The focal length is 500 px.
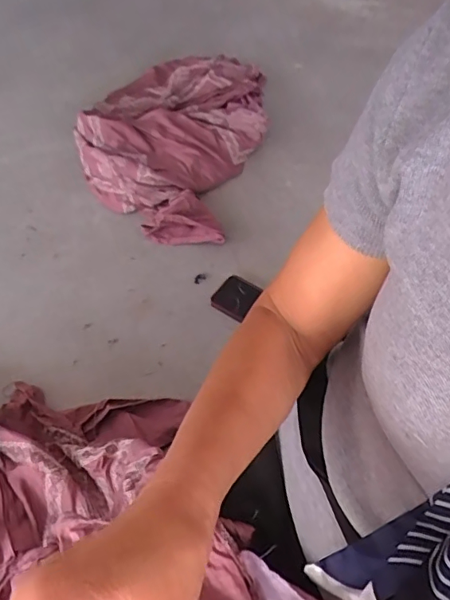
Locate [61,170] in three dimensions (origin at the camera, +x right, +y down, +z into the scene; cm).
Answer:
(-37.0, -29.4, 113.8)

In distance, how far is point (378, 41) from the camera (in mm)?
1544

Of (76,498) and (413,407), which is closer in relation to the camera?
(413,407)

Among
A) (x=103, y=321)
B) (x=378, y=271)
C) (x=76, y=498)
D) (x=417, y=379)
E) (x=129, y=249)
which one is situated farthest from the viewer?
(x=129, y=249)

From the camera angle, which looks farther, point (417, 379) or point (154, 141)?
point (154, 141)

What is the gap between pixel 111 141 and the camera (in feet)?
3.47

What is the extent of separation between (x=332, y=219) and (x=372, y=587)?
22.3cm

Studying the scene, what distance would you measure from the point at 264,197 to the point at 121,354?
1.623 feet

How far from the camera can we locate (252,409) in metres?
0.31

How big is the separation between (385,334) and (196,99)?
41.79 inches

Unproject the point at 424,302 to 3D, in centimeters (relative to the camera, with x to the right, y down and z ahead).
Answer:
(9.3, 0.1, 23.6)

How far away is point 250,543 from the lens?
15.07 inches

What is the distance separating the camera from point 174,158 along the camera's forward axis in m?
1.08

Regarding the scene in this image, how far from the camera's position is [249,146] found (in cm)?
111.8

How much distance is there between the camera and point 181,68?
1192 mm

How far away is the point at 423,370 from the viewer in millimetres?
237

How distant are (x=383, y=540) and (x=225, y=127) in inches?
38.37

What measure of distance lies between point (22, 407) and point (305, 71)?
45.08 inches

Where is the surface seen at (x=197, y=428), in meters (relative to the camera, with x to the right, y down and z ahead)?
(-0.016, 0.074, 0.287)

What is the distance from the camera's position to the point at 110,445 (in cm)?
62.9

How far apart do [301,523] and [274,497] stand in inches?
1.28

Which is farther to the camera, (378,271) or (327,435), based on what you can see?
(327,435)

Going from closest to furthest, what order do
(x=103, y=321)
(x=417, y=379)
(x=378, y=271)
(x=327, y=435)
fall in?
(x=417, y=379), (x=378, y=271), (x=327, y=435), (x=103, y=321)
